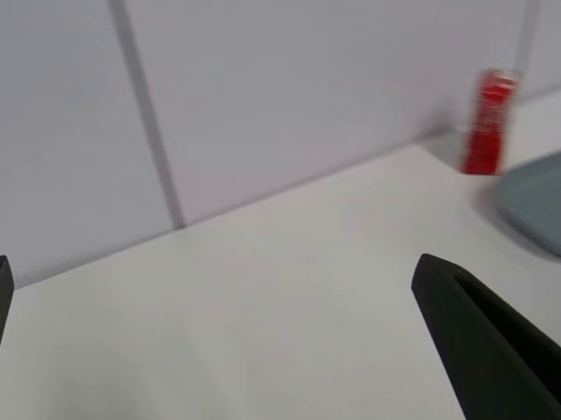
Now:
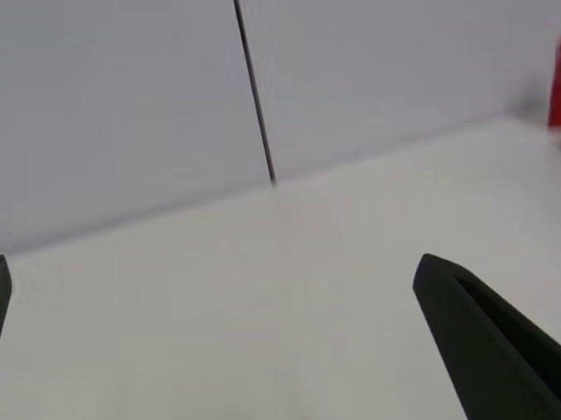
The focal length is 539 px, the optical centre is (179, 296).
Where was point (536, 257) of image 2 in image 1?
hidden
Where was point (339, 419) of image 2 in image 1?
out of view
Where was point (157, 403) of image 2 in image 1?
out of view
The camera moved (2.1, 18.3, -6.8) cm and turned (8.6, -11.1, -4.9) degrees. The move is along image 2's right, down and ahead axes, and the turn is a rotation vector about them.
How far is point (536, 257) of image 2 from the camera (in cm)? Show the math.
Match in image 1: hidden, so can't triangulate
Estimated depth ~ 35.7 cm
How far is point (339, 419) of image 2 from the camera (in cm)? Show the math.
Match in image 1: out of view, so can't triangulate
Estimated depth ~ 28.5 cm
